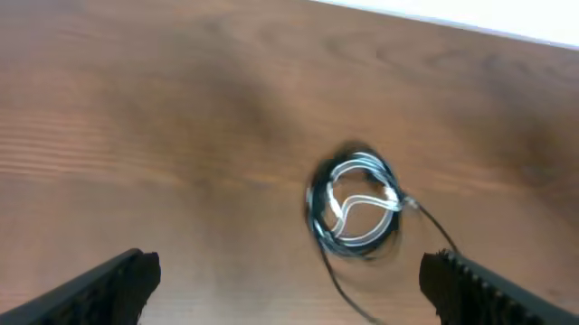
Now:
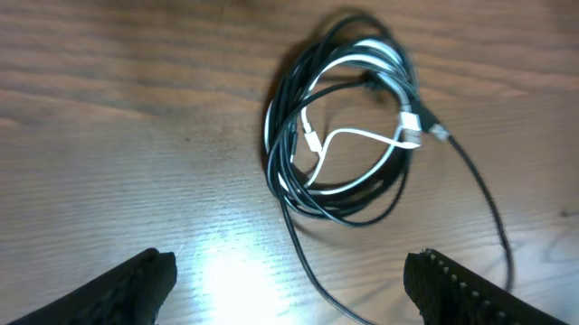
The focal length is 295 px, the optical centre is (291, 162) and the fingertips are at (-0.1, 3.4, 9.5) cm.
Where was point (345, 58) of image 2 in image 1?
[349, 161]
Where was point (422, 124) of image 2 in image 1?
[398, 195]
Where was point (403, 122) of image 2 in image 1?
[388, 196]
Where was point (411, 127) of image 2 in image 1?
[393, 198]
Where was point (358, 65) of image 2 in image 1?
[358, 165]
